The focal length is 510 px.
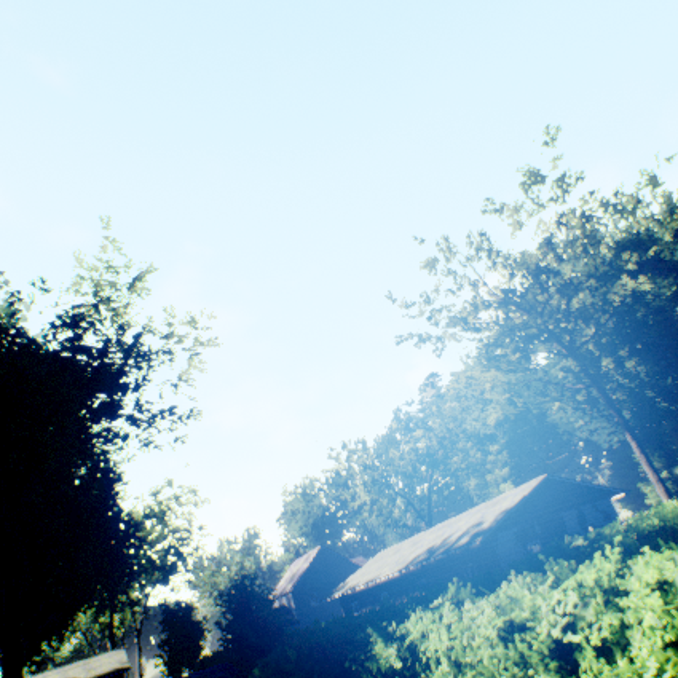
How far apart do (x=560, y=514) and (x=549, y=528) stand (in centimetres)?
140

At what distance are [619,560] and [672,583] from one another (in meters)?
2.11

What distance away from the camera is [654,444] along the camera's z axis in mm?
58611

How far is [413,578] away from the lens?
99.8ft

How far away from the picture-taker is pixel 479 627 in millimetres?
7214

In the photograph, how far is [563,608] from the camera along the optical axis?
6.33 m

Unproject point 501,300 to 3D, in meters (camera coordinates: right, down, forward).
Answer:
(11.38, -2.42, 34.52)

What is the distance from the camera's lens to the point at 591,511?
91.8ft

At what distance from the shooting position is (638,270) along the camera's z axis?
6062 centimetres

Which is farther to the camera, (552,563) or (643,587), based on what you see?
(552,563)

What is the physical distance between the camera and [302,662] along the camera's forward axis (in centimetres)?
1157

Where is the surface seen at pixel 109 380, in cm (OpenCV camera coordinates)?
(-1054, 216, 2509)

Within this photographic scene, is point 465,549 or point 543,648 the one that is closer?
point 543,648

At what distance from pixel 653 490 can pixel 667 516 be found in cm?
4725

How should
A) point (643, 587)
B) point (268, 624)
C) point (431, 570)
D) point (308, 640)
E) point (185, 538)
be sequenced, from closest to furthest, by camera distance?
point (643, 587)
point (308, 640)
point (268, 624)
point (431, 570)
point (185, 538)

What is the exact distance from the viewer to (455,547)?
25000mm

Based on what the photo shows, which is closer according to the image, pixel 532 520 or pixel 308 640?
pixel 308 640

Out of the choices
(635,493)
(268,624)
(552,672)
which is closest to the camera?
(552,672)

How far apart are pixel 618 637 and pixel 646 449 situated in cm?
6785

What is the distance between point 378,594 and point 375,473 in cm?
2321

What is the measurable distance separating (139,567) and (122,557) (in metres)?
14.8

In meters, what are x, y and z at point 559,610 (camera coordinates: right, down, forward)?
(2.73, 3.38, 5.77)

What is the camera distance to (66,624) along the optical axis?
5017cm
